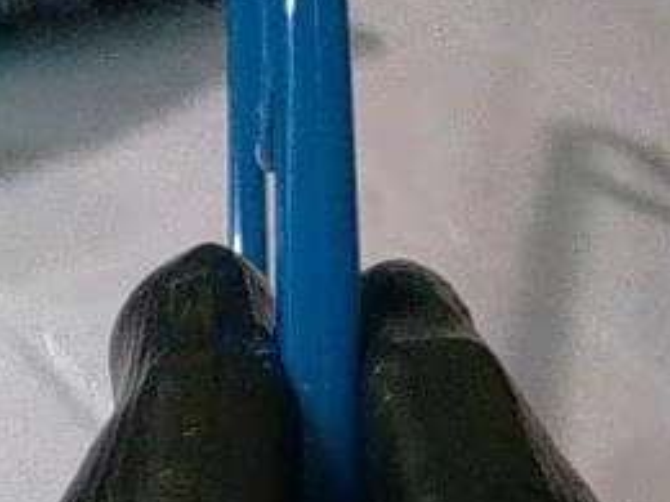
### Estimate depth: the spot at (x=112, y=217). A rough figure will do. Reply in plain English.
About 218 mm from the camera.

### what is distance between the spot at (x=112, y=217) and the spot at (x=493, y=449)
A rough figure will do. Reply in plain English.
Around 164 mm.

### How far into the scene is the spot at (x=148, y=222), counting from the camera? A rough figure will do. Reply in plain English.
Depth: 219 mm.

